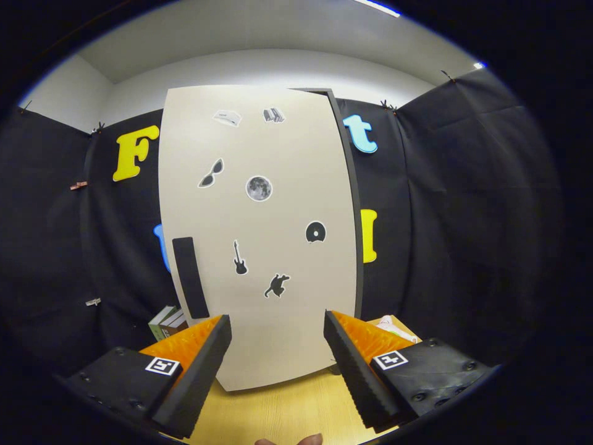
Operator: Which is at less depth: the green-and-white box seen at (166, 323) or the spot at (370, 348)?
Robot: the spot at (370, 348)
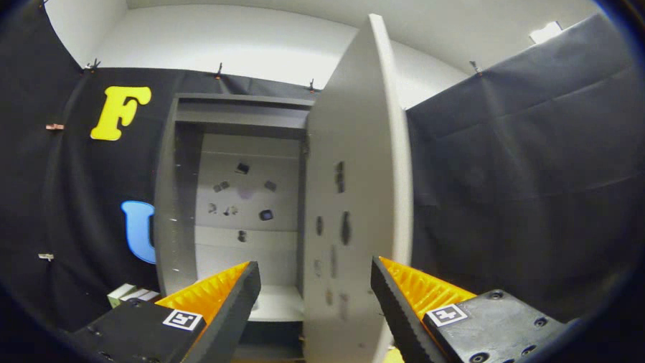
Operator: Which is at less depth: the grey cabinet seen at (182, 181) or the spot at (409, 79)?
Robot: the grey cabinet seen at (182, 181)
